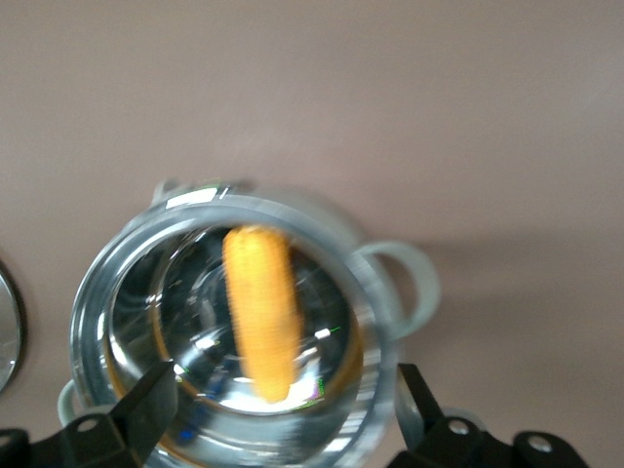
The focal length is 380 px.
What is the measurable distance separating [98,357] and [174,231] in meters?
0.117

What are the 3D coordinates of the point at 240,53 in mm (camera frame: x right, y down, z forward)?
(-73, -180, 370)

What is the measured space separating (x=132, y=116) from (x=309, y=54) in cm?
19.3

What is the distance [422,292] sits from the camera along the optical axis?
38.9cm

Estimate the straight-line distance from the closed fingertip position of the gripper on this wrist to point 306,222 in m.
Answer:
0.112

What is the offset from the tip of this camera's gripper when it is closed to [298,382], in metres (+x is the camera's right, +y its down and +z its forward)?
(-0.003, 0.067, 0.161)

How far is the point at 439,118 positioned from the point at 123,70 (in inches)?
12.64

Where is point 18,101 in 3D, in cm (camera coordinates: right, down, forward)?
(-31.4, -14.2, 39.6)

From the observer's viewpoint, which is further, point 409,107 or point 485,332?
point 485,332

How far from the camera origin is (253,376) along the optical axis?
0.303 metres

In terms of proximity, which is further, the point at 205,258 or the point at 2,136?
the point at 2,136

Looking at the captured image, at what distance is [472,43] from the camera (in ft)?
1.152

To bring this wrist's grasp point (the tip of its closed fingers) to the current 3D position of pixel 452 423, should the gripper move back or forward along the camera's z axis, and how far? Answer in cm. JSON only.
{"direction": "back", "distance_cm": 5.8}

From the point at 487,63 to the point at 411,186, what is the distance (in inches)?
5.25

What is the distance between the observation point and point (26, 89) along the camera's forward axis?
393mm

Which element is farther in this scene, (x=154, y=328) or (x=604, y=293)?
(x=604, y=293)

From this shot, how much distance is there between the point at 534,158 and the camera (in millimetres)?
361

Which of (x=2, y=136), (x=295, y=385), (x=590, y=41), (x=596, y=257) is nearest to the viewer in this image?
(x=295, y=385)

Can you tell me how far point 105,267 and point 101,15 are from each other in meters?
0.274

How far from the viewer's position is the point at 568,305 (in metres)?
0.378

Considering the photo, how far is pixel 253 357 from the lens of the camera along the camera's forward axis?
0.293 m

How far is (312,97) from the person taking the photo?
14.58 inches

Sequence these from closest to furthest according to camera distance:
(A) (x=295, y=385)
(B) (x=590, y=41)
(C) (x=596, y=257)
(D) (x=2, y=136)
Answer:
(A) (x=295, y=385) < (B) (x=590, y=41) < (C) (x=596, y=257) < (D) (x=2, y=136)

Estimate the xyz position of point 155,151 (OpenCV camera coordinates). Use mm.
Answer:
(-165, -87, 391)

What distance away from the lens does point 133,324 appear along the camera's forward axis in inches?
11.96

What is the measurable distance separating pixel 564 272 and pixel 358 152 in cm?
23.8

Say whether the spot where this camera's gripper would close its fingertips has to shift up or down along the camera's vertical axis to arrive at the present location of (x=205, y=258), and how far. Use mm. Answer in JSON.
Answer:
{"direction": "up", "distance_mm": 39}
